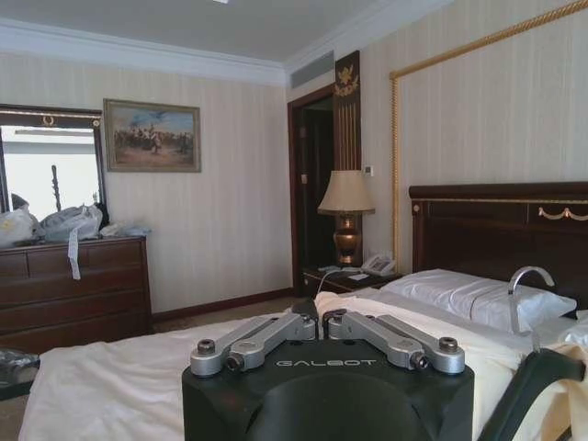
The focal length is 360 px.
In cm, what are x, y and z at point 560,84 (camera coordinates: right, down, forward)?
(125.0, -67.0, 169.5)

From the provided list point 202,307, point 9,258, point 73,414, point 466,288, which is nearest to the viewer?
point 73,414

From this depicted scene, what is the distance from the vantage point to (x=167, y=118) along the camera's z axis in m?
3.301

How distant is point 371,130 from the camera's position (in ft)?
9.224

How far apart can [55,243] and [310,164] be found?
2.456 meters

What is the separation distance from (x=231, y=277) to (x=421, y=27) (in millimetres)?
2742

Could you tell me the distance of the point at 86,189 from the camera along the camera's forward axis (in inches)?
117.66

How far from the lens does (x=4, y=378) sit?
7.448 ft

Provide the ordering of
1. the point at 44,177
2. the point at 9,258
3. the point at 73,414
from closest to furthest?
the point at 73,414
the point at 9,258
the point at 44,177

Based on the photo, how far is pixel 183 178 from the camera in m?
3.428

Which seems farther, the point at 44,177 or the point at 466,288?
the point at 44,177

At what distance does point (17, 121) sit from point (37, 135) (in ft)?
0.484

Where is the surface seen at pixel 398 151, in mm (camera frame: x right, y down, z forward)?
(732, -534, 2589)

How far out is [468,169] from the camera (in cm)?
213.5

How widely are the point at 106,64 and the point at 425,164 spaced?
107.18 inches

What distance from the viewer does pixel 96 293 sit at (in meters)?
2.678

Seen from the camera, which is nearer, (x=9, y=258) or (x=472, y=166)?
(x=472, y=166)

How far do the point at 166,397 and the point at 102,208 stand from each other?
2.405 meters

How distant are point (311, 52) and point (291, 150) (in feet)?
3.226

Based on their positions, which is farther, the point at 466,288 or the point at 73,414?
the point at 466,288

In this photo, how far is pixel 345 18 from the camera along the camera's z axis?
9.271ft

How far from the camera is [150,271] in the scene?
10.947 feet

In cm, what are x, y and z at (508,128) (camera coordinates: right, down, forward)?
(113.2, -52.0, 191.5)
